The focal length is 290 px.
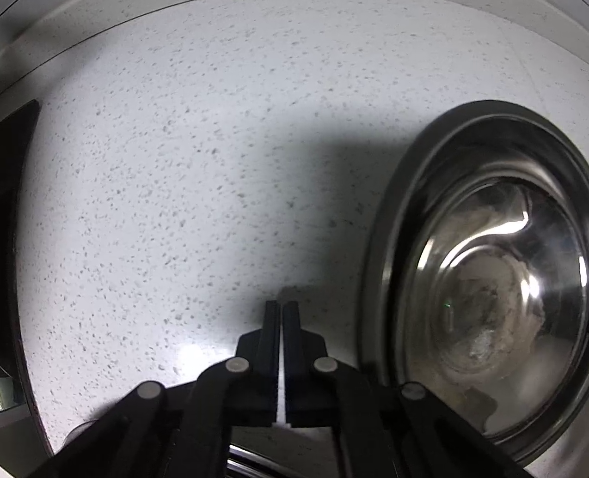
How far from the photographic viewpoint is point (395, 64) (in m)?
0.17

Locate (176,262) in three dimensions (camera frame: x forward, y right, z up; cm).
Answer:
(16.0, -7.0, -1.4)

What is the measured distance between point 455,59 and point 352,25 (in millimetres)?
88

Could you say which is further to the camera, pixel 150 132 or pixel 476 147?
pixel 150 132

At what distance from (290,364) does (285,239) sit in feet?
0.28

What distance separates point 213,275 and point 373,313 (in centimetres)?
9.5

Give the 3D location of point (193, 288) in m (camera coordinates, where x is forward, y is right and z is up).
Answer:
(0.157, -0.058, -0.029)

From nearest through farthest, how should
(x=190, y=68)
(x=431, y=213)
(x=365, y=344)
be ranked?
(x=365, y=344) < (x=431, y=213) < (x=190, y=68)

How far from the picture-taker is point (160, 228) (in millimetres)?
163

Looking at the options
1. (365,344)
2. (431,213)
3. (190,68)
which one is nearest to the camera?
(365,344)

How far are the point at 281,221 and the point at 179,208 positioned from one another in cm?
6.3

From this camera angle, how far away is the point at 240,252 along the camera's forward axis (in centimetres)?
15.9

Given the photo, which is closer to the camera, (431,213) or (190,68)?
(431,213)

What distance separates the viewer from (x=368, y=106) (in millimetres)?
169

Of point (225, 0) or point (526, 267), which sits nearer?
point (526, 267)

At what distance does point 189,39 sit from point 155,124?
89 mm

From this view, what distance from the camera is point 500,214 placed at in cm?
13.3

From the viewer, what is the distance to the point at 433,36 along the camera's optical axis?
17.7 cm

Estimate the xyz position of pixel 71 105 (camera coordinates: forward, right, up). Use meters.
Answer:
(0.185, -0.207, 0.124)

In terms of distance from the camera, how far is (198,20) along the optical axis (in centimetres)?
19.1

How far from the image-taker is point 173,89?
0.18 m

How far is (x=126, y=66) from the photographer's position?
0.19 m

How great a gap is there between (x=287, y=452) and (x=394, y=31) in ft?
1.03
